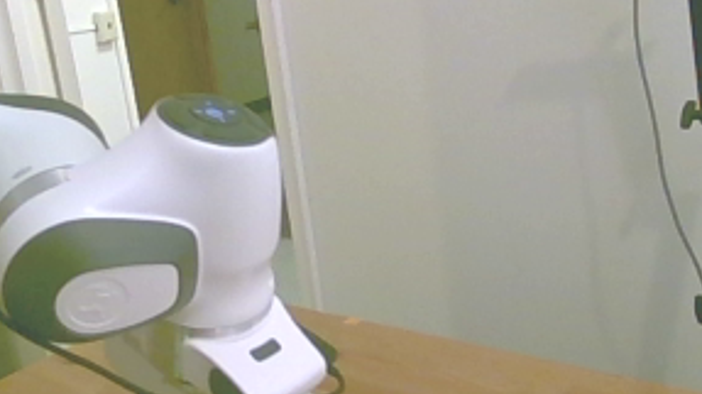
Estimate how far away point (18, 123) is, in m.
0.585
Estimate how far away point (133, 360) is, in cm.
70.0
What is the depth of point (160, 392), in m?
0.687
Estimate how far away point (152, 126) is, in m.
0.546
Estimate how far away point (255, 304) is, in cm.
60.4
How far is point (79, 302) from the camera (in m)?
0.519
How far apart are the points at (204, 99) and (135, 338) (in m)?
0.212
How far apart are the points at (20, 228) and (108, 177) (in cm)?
5.4
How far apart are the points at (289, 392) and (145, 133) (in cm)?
18.5
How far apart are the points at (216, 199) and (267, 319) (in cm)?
11.2
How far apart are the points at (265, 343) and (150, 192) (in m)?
0.139
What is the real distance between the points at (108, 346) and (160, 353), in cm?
12.0
